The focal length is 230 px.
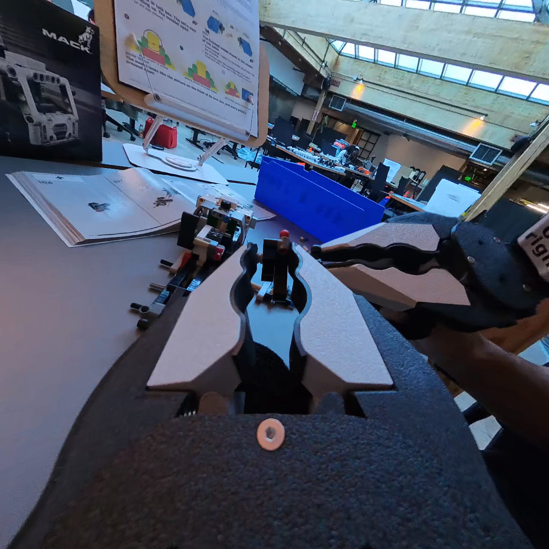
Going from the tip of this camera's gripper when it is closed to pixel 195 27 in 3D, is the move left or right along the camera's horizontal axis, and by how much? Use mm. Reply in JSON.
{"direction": "left", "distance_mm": 151}

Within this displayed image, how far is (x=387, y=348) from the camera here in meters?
0.07

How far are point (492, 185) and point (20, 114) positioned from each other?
5.84 metres

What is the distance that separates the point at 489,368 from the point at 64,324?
36.7 centimetres

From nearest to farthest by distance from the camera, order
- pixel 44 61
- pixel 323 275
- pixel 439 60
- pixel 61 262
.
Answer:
1. pixel 323 275
2. pixel 61 262
3. pixel 44 61
4. pixel 439 60

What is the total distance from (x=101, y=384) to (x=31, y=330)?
0.15 meters

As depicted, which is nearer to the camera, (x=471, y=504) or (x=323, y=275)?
(x=471, y=504)

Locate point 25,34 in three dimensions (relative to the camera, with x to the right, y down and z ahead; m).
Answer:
(-0.308, -0.297, 0.285)

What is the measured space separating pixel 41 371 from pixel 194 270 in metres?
0.14

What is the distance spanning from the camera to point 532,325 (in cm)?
61.6

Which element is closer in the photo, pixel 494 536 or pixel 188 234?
pixel 494 536

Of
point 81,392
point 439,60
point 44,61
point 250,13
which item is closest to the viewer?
point 81,392

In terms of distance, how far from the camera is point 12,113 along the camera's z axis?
310 millimetres

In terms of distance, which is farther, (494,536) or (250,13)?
(250,13)

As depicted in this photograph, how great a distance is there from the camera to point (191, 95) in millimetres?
445

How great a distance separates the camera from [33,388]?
0.14m

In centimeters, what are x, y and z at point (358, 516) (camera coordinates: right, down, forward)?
(1.4, 4.1, 3.9)

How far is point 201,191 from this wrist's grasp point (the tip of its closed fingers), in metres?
0.40

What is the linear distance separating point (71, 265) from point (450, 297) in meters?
0.31

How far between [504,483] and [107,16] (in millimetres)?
774

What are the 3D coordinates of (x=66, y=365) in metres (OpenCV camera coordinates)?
(-0.136, 0.060, 0.151)

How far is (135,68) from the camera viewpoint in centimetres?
38.4

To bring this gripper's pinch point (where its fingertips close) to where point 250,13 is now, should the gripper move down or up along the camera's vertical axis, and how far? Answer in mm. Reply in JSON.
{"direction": "up", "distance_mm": 564}

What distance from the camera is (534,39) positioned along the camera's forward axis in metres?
3.35

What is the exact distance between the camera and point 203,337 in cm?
7.7

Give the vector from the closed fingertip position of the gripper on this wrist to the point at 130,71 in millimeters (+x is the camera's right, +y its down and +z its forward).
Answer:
(-238, -320, 227)

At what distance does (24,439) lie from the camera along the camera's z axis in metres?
0.12
